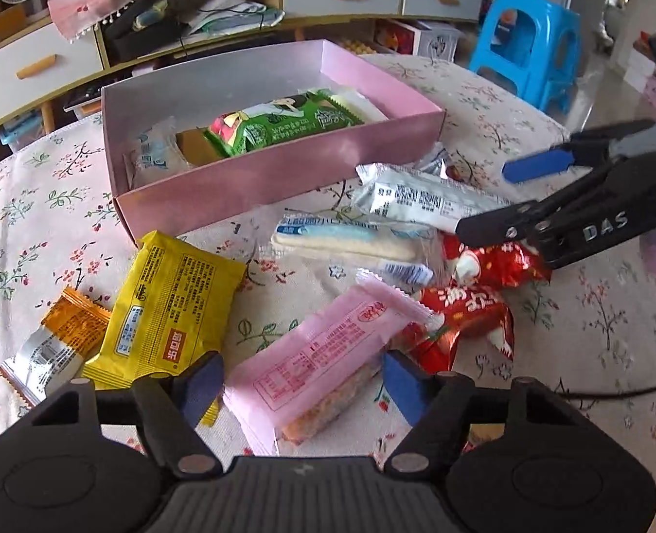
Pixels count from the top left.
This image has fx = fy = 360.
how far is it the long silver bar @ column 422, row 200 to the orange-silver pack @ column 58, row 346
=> I'd say 22.7 centimeters.
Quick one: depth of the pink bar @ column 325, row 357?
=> Its depth is about 14.4 centimeters.
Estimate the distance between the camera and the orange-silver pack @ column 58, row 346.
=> I'd say 14.6 centimeters.
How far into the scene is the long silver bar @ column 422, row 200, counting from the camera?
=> Close to 22.0 centimeters.
